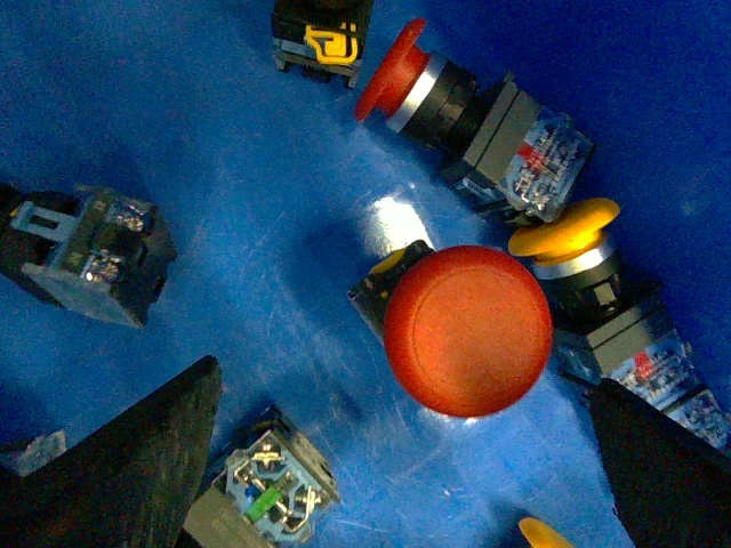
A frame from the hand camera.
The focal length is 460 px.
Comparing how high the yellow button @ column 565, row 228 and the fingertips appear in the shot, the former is higher.
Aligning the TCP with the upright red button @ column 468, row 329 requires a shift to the right.
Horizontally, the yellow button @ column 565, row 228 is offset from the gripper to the right.
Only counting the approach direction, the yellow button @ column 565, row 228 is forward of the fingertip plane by 5.4 cm.
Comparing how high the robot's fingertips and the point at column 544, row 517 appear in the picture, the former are higher.
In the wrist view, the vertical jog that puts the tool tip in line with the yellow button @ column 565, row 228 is 1.2 cm up.
